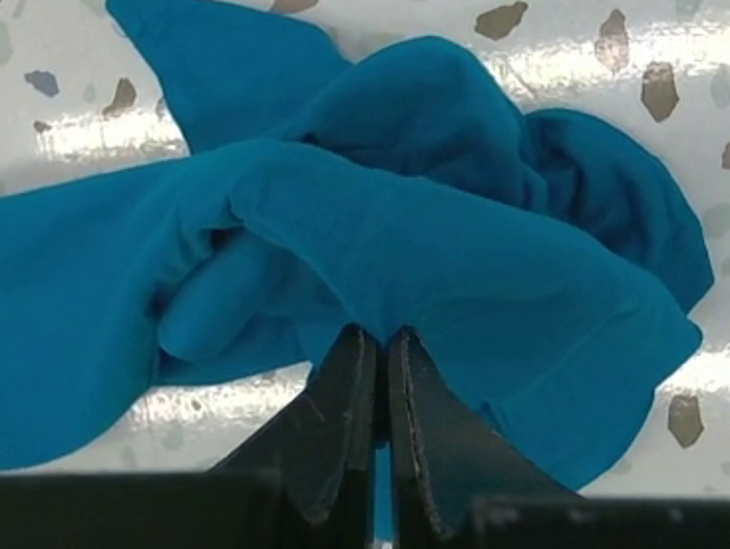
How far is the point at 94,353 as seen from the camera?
32.0cm

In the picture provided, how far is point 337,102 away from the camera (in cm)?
27.2

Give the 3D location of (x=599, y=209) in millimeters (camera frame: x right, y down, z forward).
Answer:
(81, -22, 267)

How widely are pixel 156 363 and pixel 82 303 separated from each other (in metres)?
0.04

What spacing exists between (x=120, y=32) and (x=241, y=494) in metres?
0.31

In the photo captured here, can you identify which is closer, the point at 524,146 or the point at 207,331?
the point at 524,146

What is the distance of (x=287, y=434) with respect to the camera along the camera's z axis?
0.304ft

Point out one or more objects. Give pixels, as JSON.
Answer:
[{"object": "cloth", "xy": [394, 237]}]

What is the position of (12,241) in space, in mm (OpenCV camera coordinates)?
(-140, -13, 314)

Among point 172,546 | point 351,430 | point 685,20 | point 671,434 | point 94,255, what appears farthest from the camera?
point 94,255

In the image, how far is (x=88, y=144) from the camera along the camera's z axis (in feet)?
1.05

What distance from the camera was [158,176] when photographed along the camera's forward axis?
0.993 ft

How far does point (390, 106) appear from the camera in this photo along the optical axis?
0.27 m

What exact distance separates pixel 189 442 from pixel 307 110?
149 mm

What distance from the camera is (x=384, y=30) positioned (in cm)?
28.4

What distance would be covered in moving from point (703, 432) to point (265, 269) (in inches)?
6.71

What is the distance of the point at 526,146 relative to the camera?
0.899 ft

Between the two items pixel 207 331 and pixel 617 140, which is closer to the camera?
pixel 617 140
